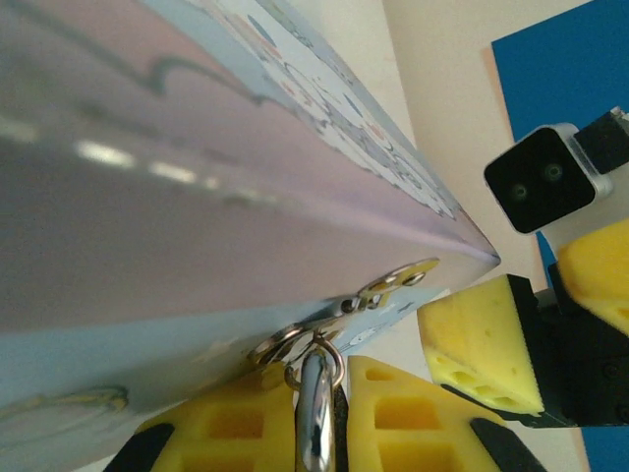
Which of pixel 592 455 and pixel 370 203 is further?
pixel 592 455

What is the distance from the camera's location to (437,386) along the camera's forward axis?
0.075 metres

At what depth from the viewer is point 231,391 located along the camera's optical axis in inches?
2.93

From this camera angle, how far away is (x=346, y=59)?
1.288ft

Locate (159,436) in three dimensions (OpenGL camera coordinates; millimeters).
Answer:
(-24, -32, -60)

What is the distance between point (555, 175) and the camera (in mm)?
177

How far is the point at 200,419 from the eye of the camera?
0.065 meters

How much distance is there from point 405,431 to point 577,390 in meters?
0.139

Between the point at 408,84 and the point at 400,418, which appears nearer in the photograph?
the point at 400,418

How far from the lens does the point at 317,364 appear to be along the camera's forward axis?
0.065 metres

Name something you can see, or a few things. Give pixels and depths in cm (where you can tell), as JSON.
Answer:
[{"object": "padlock", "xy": [316, 433], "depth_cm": 5.8}, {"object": "light-blue tin", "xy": [197, 196], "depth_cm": 3.7}, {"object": "key", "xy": [405, 274]}]

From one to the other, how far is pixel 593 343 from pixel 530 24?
54.8 cm

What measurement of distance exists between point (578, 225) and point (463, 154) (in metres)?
0.454

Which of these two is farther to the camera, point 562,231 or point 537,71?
point 537,71

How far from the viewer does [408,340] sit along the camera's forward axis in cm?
38.4

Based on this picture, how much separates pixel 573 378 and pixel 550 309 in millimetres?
30

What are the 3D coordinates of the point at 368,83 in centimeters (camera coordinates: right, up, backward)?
(6.0, 17.3, -43.8)

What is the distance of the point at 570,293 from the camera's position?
0.313 ft
